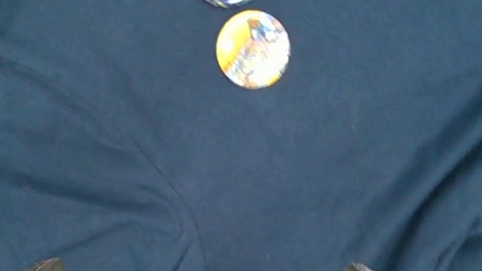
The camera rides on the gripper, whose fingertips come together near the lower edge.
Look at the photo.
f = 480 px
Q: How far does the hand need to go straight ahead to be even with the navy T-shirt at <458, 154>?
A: Roughly 141 millimetres
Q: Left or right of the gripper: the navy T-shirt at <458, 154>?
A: Right
